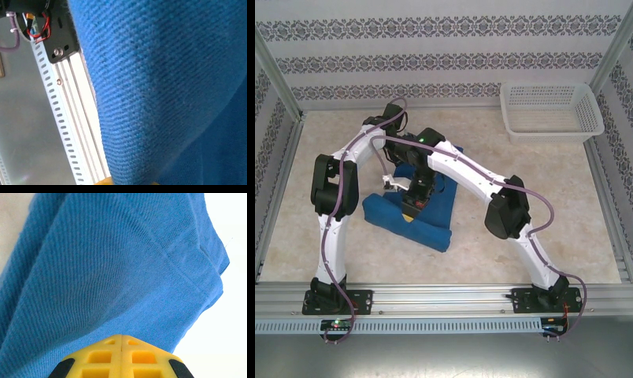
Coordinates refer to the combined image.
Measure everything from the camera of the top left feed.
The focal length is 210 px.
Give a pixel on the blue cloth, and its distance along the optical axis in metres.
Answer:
(169,85), 0.060 metres

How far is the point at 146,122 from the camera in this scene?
0.06 meters

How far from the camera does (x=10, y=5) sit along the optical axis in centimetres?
27.1

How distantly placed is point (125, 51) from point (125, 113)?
17 mm

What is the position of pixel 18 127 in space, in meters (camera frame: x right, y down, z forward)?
(-0.243, 0.080, 0.488)

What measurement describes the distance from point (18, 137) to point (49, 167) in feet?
0.41

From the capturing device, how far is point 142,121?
6.1cm

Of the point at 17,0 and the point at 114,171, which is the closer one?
the point at 114,171

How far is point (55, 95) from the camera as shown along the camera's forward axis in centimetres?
36.7

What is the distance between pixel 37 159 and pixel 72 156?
0.14 meters

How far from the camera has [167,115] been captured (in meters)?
0.06

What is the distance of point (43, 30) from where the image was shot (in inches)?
13.10

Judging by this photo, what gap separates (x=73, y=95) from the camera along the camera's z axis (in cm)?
33.4

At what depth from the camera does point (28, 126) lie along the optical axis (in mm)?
456

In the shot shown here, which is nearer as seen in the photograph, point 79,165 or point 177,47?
point 177,47

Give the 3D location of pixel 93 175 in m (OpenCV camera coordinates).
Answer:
(-0.051, 0.137, 0.346)

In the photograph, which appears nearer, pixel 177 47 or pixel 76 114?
pixel 177 47

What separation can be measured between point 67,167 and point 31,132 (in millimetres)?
124
